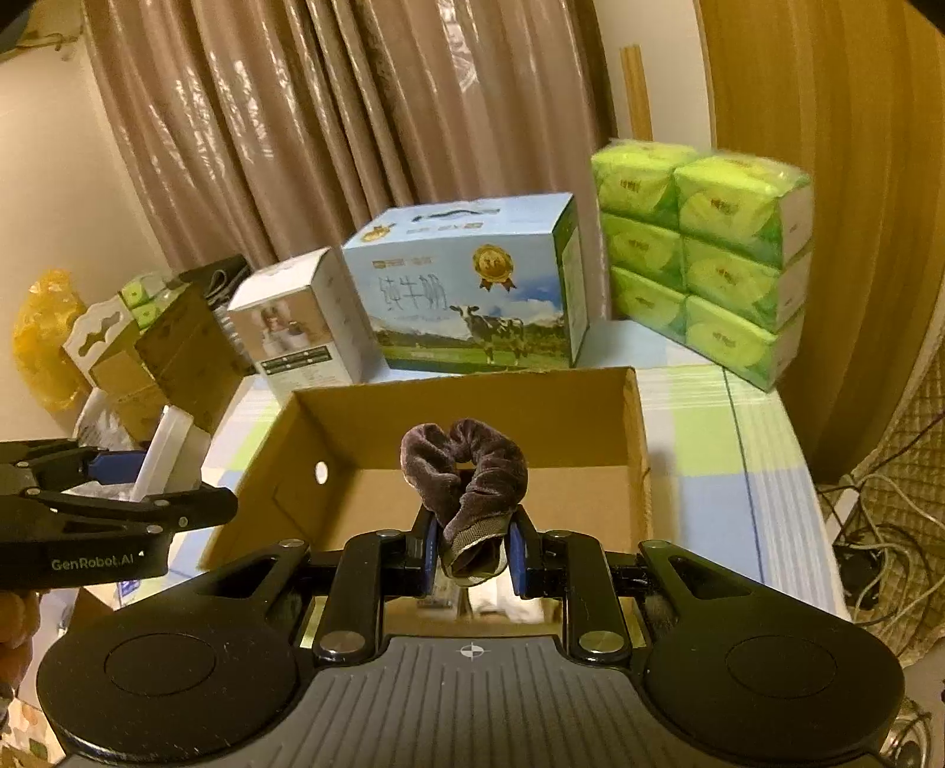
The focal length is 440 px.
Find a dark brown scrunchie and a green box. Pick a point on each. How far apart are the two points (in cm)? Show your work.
Dark brown scrunchie: pixel (473, 516), depth ≈ 11.7 cm
Green box: pixel (644, 249), depth ≈ 49.4 cm
Offset in the image plane ≈ 31.2 cm
Depth offset = 49.4 − 11.7 = 37.7 cm
Distance = √(offset in the image plane² + depth offset²) = √(31.2² + 37.7²) = 48.9 cm
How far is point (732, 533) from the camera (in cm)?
34.1
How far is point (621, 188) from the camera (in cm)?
46.0
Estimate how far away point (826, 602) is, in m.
0.259
